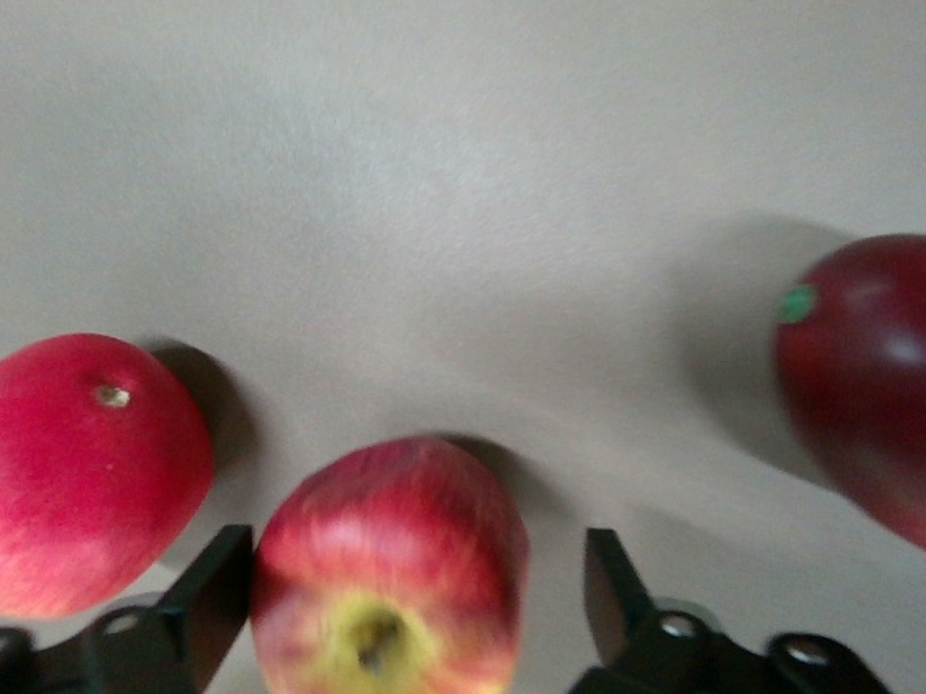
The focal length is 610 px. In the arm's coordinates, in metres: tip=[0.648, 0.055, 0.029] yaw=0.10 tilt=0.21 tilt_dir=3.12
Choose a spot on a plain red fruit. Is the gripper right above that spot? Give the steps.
Plain red fruit: pixel (864, 336)
Spot straight below the gripper: (418, 565)
Gap right in the picture ≈ 0.099 m
Gap up in the picture ≈ 0.063 m
Picture right, in the arm's axes = (cos(yaw), sin(yaw)) = (cos(0.10), sin(0.10)) = (0.995, 0.100)
Picture up, in the arm's axes = (-sin(yaw), cos(yaw)) = (-0.100, 0.995)
Move = gap right * picture right + gap up * picture up = 0.099 * (0.995, 0.100) + 0.063 * (-0.100, 0.995) = (0.092, 0.073) m
Goal = tip + move = (0.648, 0.055) + (0.092, 0.073) = (0.740, 0.128) m
Distance to move = sqrt(0.092^2 + 0.073^2) = 0.117 m
Lined up (within 0.02 m)? 0.117 >= 0.02, so no
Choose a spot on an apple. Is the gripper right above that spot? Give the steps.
Apple: pixel (391, 568)
Spot straight below the gripper: (418, 565)
Gap right in the picture ≈ 0.005 m, after correcting for the viewing angle (in raw pixels, the point is left of the landing spot)
Gap up in the picture ≈ 0.016 m
Picture right, in the arm's axes = (cos(yaw), sin(yaw)) = (cos(0.10), sin(0.10)) = (0.995, 0.100)
Picture up, in the arm's axes = (-sin(yaw), cos(yaw)) = (-0.100, 0.995)
Move = gap right * picture right + gap up * picture up = 0.005 * (0.995, 0.100) + 0.016 * (-0.100, 0.995) = (0.003, 0.016) m
Goal = tip + move = (0.648, 0.055) + (0.003, 0.016) = (0.651, 0.071) m
Distance to move = sqrt(0.003^2 + 0.016^2) = 0.016 m
Lined up (within 0.02 m)? 0.016 < 0.02, so yes
